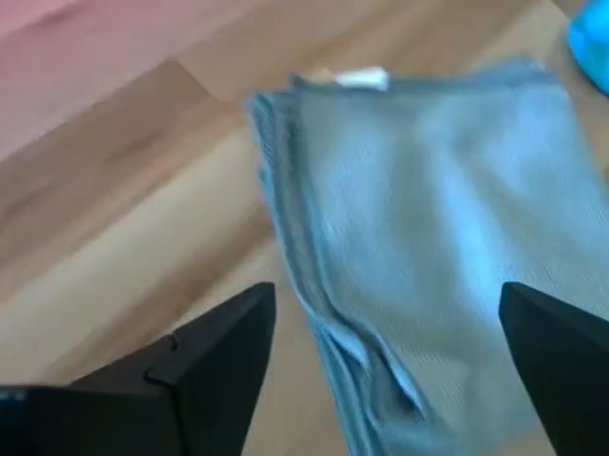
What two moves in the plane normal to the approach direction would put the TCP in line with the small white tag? left by 0.006 m / up by 0.057 m
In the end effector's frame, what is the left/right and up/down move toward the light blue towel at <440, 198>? right by 0.023 m / up by 0.011 m
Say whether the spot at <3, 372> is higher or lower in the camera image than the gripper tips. lower
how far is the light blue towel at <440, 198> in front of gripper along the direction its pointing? approx. 0.067 m
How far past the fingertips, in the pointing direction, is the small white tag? approx. 0.091 m
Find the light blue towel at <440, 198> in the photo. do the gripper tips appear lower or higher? lower
